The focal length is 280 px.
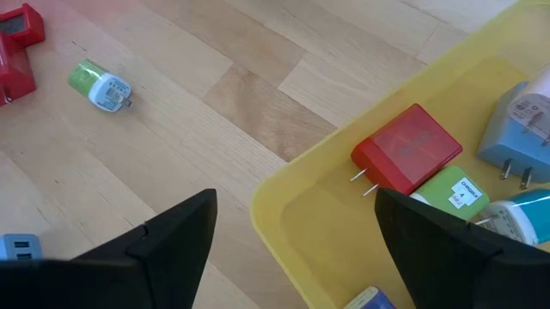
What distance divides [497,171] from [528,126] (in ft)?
0.139

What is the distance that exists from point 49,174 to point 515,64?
399mm

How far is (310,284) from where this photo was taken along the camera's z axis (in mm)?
187

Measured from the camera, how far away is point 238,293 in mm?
192

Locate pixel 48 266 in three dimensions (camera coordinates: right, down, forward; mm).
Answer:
(-30, 15, 37)

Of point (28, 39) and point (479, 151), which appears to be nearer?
point (479, 151)

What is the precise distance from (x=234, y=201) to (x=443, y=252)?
0.527ft

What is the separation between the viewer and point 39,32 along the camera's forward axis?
274 mm

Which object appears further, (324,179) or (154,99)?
(154,99)

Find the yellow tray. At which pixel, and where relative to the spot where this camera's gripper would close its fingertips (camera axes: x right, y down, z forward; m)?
(318,206), offset (0.021, 0.020, 0.097)

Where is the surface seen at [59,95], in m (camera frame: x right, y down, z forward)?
(-0.200, -0.055, 0.255)

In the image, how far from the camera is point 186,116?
238 millimetres

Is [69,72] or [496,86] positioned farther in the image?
[69,72]

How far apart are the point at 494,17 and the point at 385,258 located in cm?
23.5

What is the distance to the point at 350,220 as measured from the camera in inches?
7.93

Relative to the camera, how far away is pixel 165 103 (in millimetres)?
244

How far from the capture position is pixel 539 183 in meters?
0.195

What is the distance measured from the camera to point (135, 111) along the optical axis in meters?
0.244
